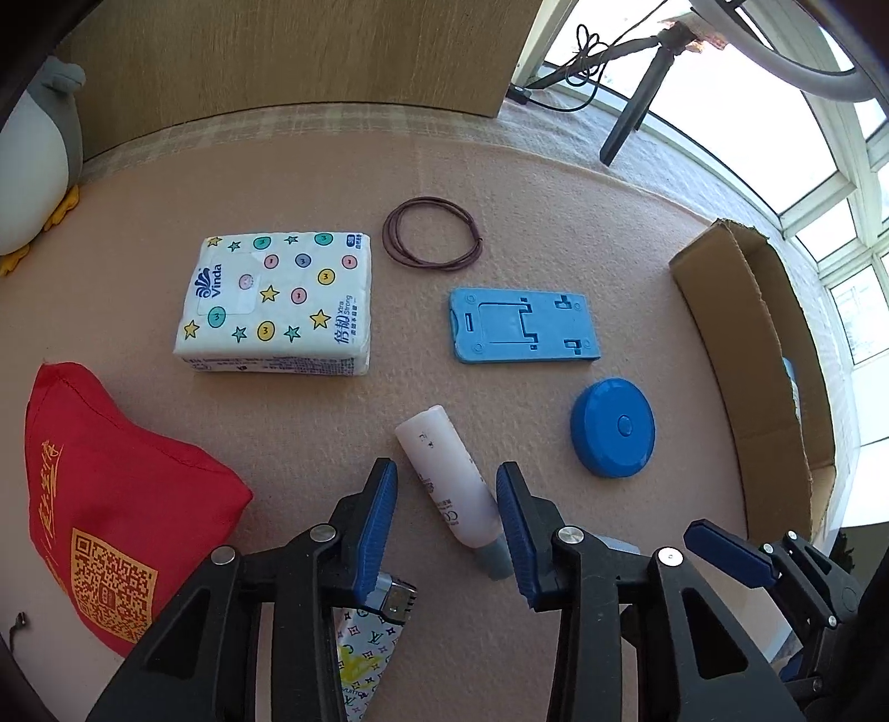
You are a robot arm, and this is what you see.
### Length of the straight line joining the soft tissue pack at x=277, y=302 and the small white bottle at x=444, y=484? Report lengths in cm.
8.7

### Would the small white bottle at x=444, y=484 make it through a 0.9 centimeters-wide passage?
nope

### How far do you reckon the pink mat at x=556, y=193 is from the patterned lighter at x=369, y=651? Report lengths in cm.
27.9

